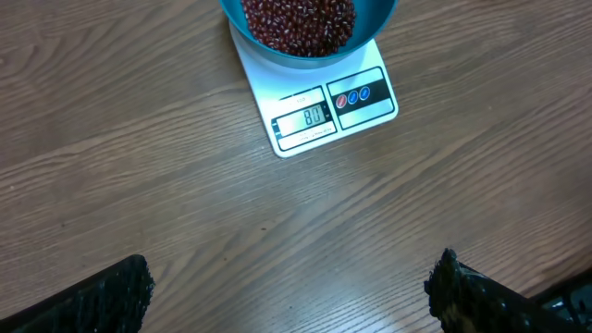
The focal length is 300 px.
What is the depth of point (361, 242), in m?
0.34
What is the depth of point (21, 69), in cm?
33.3
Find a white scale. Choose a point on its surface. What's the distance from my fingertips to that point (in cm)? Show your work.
Where the fingertips would meet: pixel (293, 273), depth ≈ 9.5 cm
White scale: pixel (324, 103), depth ≈ 33.7 cm
Ahead = object depth - fingertip depth = 33.7 - 9.5 = 24.2 cm
Right of the fingertips ≈ 3.1 cm
Down from the fingertips ≈ -10.5 cm
Distance = √(ahead² + right² + down²) = √(24.2² + 3.1² + (-10.5)²) = 26.6 cm
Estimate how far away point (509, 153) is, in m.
0.37
